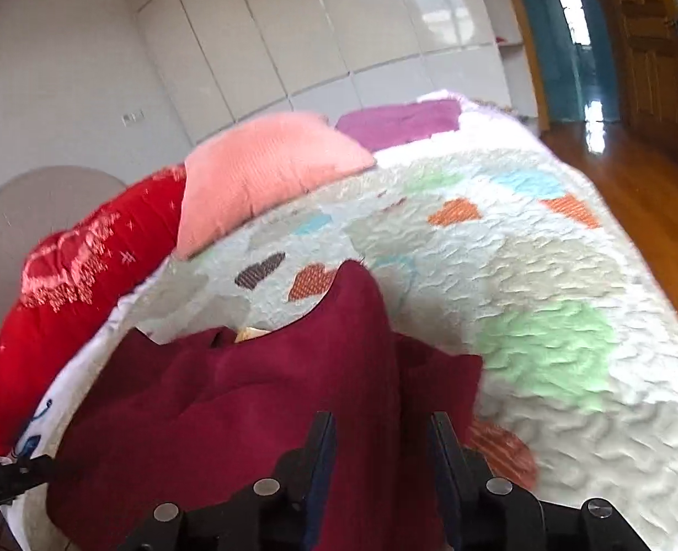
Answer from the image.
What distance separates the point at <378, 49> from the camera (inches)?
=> 67
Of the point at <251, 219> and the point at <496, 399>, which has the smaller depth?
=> point at <496, 399>
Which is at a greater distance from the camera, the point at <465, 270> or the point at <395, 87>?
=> point at <395, 87>
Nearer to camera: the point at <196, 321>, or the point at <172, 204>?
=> point at <196, 321>
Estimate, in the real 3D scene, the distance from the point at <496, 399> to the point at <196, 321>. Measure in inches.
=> 14
